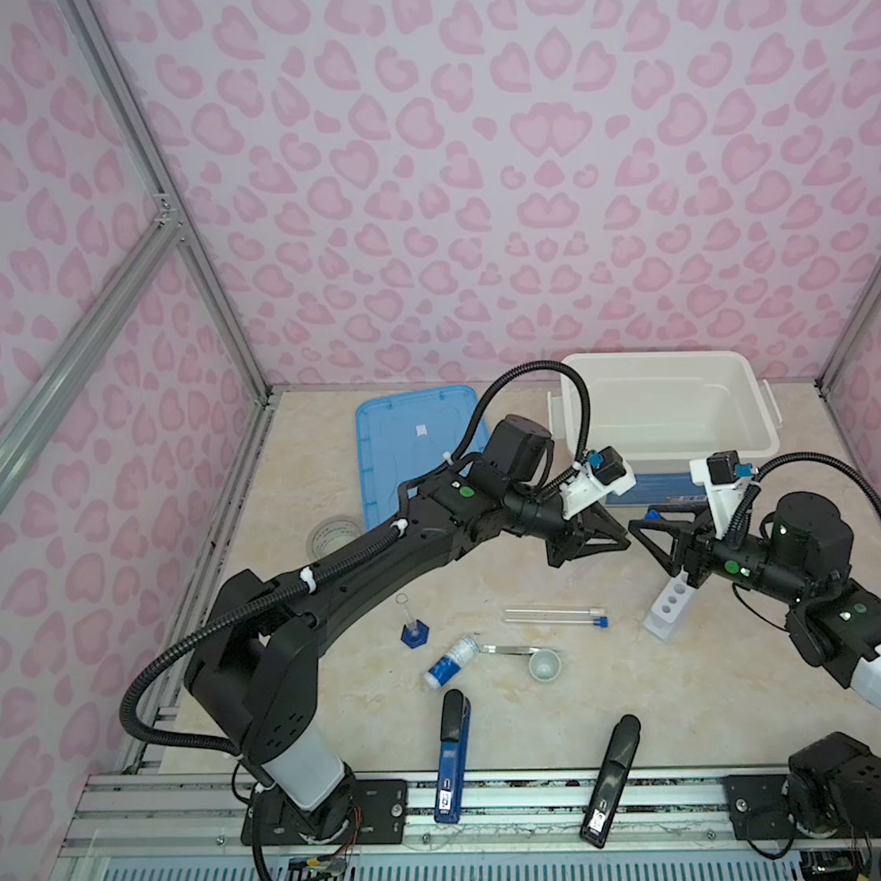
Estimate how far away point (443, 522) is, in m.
0.57
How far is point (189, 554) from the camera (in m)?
1.02
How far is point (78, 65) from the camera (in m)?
0.77
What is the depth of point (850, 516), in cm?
102.6
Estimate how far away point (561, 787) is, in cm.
77.7
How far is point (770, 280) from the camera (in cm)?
108.3
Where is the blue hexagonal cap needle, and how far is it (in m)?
(413, 633), 0.894 m
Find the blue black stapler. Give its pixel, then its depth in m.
(454, 732), 0.766 m
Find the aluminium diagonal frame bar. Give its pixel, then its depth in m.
(163, 237), 0.891 m
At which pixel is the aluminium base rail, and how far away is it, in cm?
(664, 814), 75.3 cm
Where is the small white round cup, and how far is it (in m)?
(545, 665), 0.856 m
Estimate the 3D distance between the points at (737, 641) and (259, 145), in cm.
103.3
